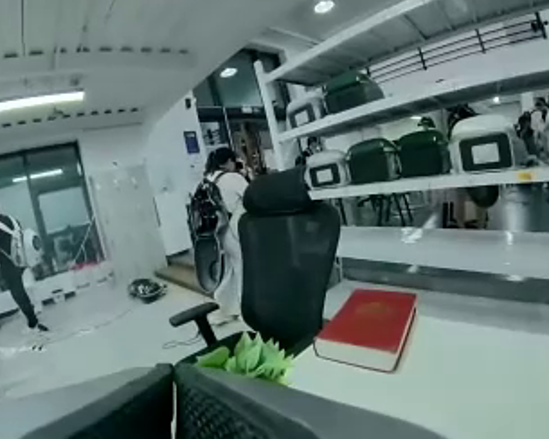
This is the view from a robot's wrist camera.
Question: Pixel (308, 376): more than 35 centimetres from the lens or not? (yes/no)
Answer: Yes

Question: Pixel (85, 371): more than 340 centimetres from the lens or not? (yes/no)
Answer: No

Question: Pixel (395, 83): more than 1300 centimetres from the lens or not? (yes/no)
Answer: No

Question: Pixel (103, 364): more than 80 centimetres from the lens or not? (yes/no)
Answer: Yes

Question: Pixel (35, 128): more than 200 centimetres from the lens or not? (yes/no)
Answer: Yes

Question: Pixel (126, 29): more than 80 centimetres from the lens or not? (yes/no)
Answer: Yes

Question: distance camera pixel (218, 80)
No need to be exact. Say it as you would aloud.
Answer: Six hundred twenty-two centimetres

